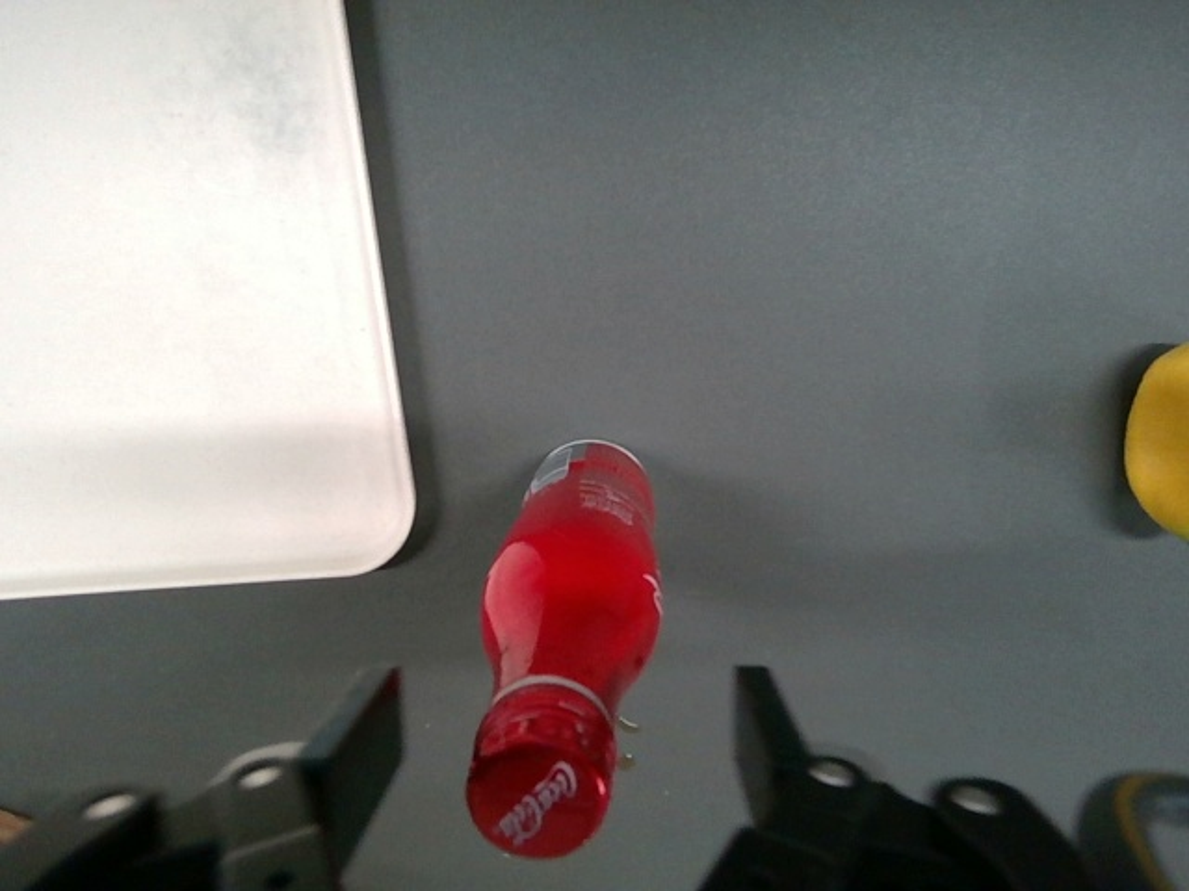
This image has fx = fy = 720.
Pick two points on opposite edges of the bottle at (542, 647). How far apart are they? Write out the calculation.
True size ≈ 4.2 cm
Endpoints: (483, 643), (650, 656)
Apparent size = √((650 − 483)² + (656 − 643)²) = 168 px
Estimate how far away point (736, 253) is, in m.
0.284
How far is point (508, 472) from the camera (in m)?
0.306
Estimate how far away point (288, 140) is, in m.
0.275
